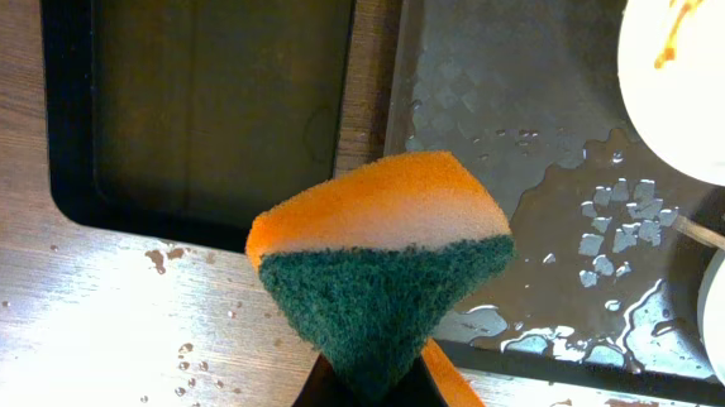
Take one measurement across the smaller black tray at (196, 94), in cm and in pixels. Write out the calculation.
Real size ~ 18.8 cm
Opposite edges: (47, 109), (342, 109)
Apparent size = 342 - 47 = 295 px
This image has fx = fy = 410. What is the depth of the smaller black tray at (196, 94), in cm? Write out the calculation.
Distance from the camera = focal length * real size / apparent size = 410 * 18.8 / 295 = 26.1 cm
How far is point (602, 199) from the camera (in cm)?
28.1
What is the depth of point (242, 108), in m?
0.286
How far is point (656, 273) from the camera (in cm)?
29.1
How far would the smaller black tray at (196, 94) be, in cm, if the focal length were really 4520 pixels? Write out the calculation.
Distance from the camera = focal length * real size / apparent size = 4520 * 18.8 / 295 = 288.1 cm
